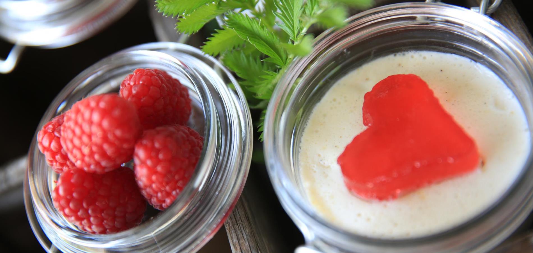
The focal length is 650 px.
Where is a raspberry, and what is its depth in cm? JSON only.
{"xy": [100, 200], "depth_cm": 16.5}
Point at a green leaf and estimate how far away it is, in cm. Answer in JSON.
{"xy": [257, 36], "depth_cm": 17.0}
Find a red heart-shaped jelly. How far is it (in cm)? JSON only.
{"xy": [404, 141], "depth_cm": 15.2}
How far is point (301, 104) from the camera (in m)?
0.178
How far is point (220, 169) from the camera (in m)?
0.173
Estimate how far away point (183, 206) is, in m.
0.165
